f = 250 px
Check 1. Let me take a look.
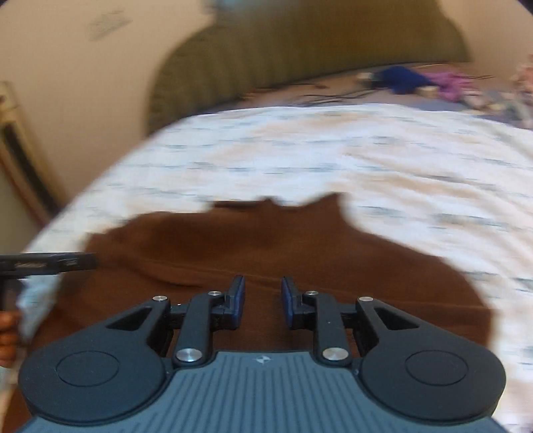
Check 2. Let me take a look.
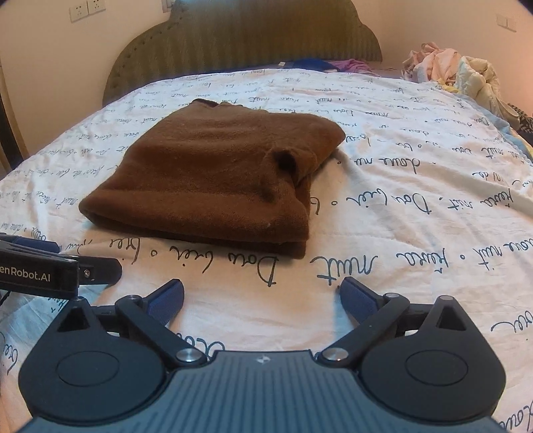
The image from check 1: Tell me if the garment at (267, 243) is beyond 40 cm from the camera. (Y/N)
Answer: N
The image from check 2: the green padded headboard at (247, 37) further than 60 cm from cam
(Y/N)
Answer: Y
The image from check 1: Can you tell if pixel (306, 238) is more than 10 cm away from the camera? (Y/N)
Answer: Y
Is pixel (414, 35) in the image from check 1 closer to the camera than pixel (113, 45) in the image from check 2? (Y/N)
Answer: N
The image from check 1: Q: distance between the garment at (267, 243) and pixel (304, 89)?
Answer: 84.7 cm
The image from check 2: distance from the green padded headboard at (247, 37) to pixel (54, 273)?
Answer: 140.2 cm
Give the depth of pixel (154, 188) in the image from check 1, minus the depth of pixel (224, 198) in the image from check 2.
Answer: 20.3 cm
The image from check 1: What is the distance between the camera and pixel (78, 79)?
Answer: 64.8 cm
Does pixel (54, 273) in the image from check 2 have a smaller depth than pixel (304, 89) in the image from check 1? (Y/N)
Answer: Y
